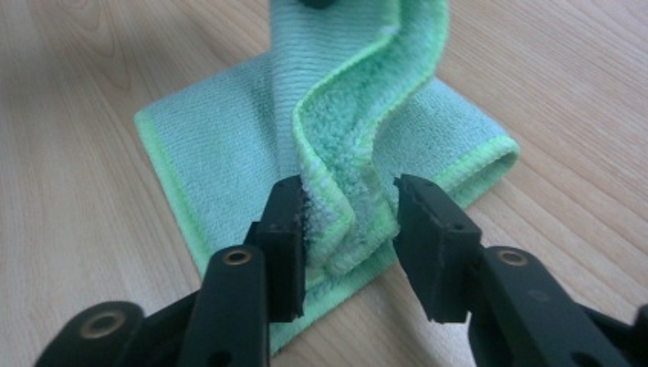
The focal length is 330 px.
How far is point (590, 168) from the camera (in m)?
0.13
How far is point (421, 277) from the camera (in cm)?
8.0
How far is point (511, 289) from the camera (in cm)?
5.7
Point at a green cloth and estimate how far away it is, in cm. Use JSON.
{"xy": [329, 110], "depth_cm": 9.5}
